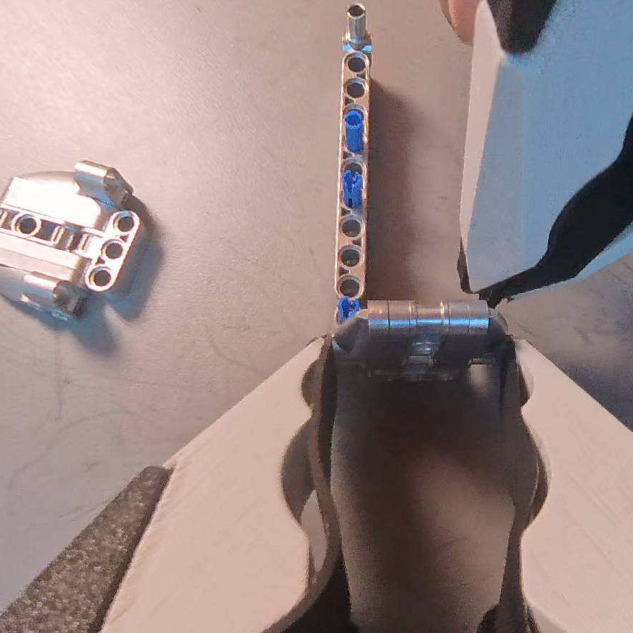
Pixel column 338, row 243 sits 6.0 inches from the camera.
Pixel column 479, row 111 sits 3.6 inches from the camera.
Pixel column 24, row 570 sits 5.9 inches from the camera.
